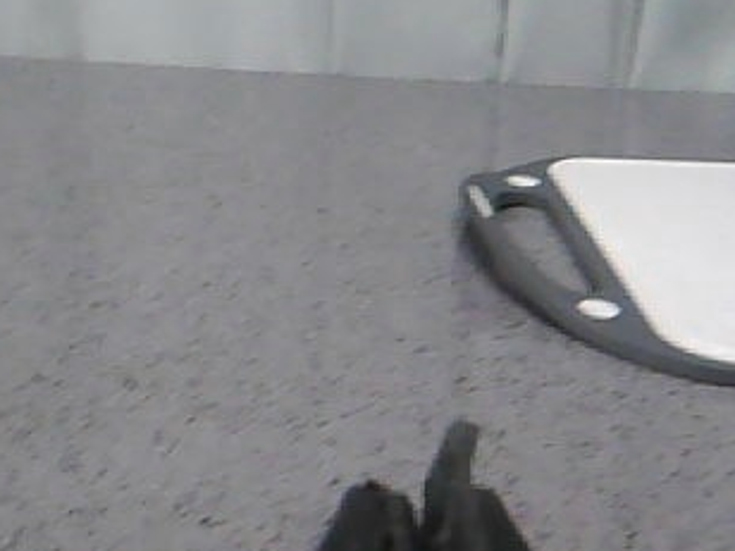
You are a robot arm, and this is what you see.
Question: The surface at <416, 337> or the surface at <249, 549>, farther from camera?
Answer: Measured from the camera, the farther of the surface at <416, 337> and the surface at <249, 549> is the surface at <416, 337>.

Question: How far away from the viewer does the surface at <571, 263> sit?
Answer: The surface at <571, 263> appears at a camera distance of 499 mm.

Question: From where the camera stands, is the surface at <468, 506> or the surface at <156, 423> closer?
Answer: Of the surface at <468, 506> and the surface at <156, 423>, the shallower in depth is the surface at <468, 506>.

